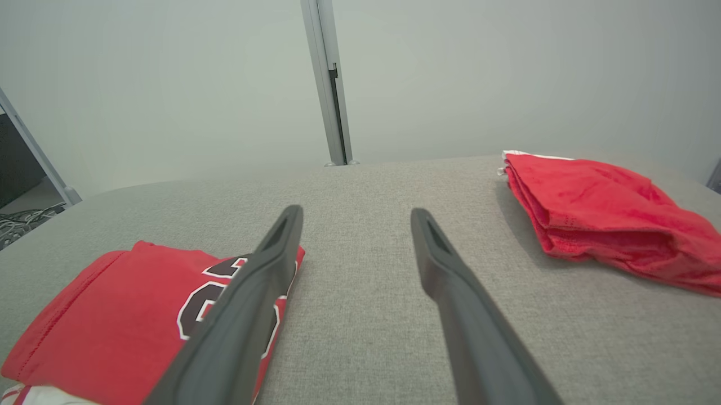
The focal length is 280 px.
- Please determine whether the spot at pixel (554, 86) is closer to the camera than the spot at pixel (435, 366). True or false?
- False.
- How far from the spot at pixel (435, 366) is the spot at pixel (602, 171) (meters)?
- Roughly 0.268 meters.
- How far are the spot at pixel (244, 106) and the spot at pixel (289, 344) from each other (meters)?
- Roughly 0.692 meters.
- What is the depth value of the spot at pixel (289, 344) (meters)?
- Roughly 0.210 meters.
